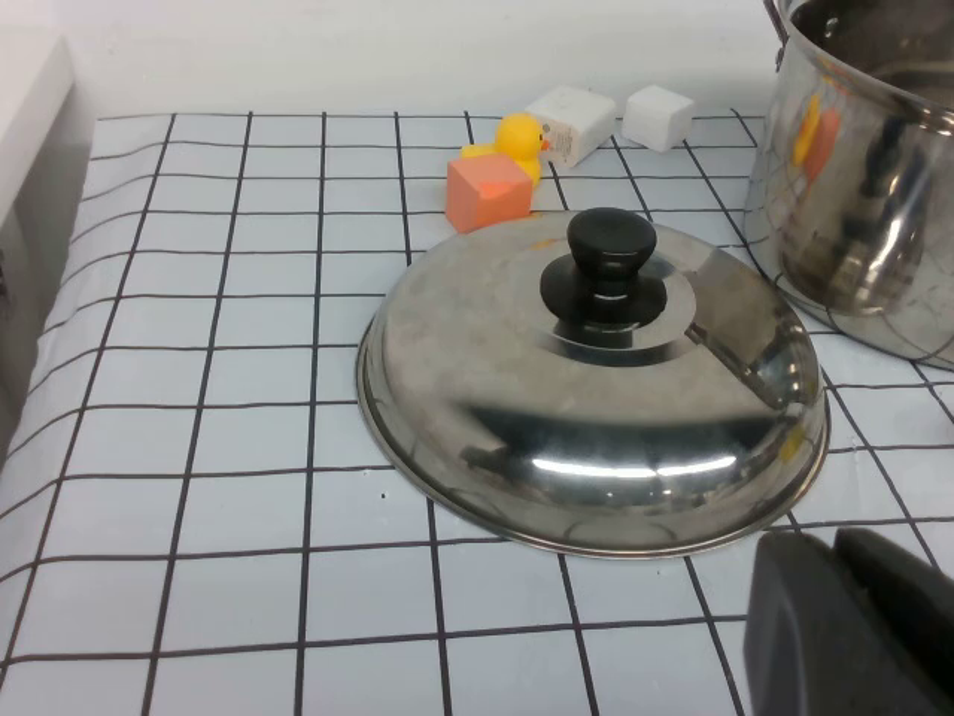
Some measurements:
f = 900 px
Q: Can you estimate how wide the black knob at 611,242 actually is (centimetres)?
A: About 3.3 centimetres.
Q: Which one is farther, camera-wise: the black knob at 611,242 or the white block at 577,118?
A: It would be the white block.
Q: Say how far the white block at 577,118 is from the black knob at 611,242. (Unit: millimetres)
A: The distance is about 247 millimetres.
